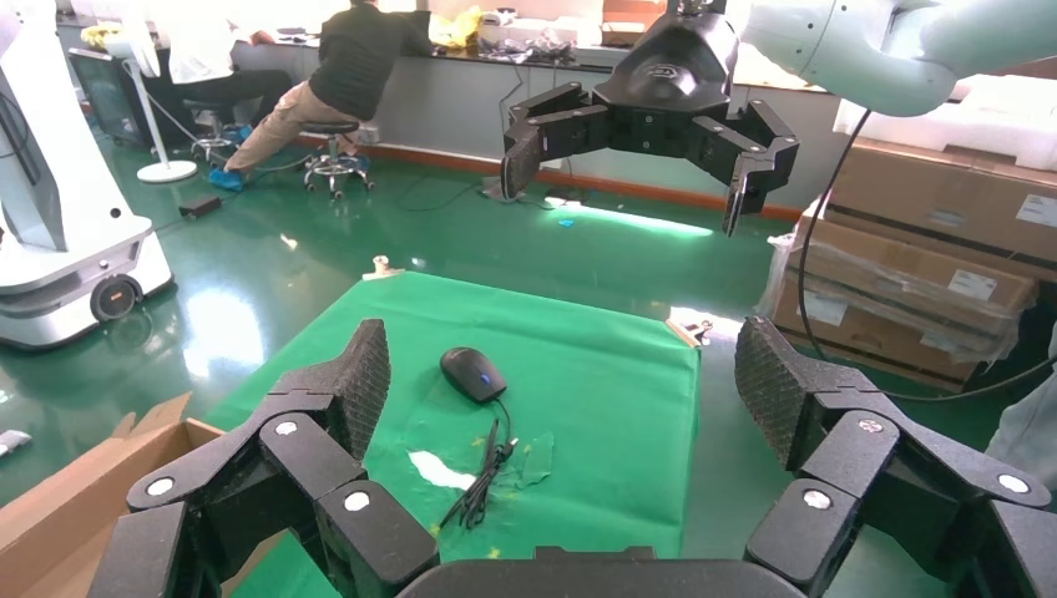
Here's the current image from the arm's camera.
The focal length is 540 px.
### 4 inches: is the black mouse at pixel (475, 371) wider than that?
no

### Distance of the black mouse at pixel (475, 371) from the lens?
Maybe 0.709 metres.

